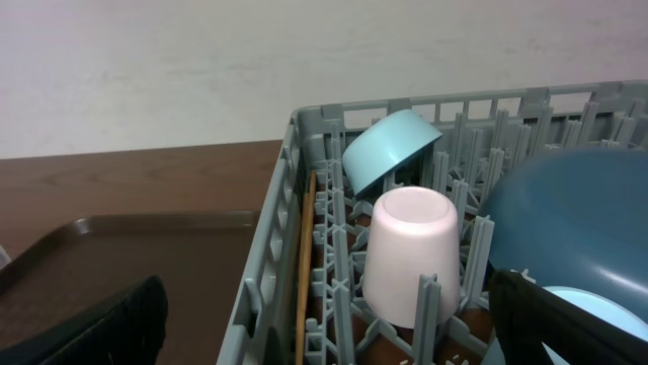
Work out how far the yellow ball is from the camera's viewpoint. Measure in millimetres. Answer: There isn't a yellow ball in this view.
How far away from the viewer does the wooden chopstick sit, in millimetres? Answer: Approximately 305 millimeters.
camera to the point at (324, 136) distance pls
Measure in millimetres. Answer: It's 488 millimeters away.
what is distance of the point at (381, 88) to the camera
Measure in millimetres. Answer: It's about 573 millimeters away.
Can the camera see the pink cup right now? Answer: yes
